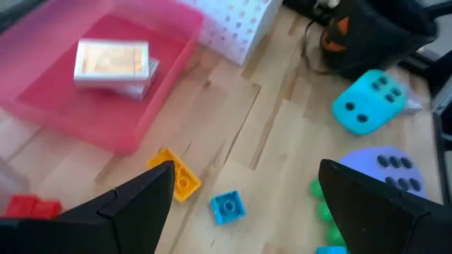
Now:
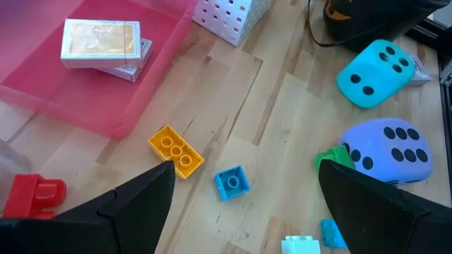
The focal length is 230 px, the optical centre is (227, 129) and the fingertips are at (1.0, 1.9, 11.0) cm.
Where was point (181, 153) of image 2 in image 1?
[178, 175]
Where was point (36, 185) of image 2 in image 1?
[32, 205]
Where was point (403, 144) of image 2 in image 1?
[397, 173]
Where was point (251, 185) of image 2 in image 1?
[247, 210]
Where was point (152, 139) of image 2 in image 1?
[151, 160]
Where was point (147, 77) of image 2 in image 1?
[156, 95]
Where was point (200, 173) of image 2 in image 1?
[197, 197]
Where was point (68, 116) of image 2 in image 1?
[76, 131]
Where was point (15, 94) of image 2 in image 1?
[25, 109]
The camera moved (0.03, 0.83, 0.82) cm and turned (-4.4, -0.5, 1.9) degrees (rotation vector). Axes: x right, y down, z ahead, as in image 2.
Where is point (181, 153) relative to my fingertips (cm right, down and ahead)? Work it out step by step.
Match in image 1: (178, 175)
Lens distortion: small
Corrected for the turn = (178, 175) rotated by (4.4, 0.5, -1.9) degrees = (182, 158)
Parallax in y = 158 - 153 = 5 px, too small to triangulate
Estimated depth ~ 27.2 cm
Right of the camera ~ -5.6 cm
Down from the camera ~ 2.9 cm
Offset = (right, down, depth) - fingertips = (-5.6, 2.9, 27.2) - (1.0, 1.9, 11.0) = (-6.6, 1.0, 16.2) cm
Between the fingers? no
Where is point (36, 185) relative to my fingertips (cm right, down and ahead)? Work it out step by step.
Match in image 1: (32, 205)
Lens distortion: small
Corrected for the turn = (32, 205) rotated by (4.4, 0.5, -1.9) degrees = (42, 192)
Parallax in y = 192 - 185 = 7 px, too small to triangulate
Estimated depth ~ 21.9 cm
Right of the camera ~ -18.5 cm
Down from the camera ~ 5.4 cm
Offset = (right, down, depth) - fingertips = (-18.5, 5.4, 21.9) - (1.0, 1.9, 11.0) = (-19.5, 3.5, 10.9) cm
Between the fingers? no
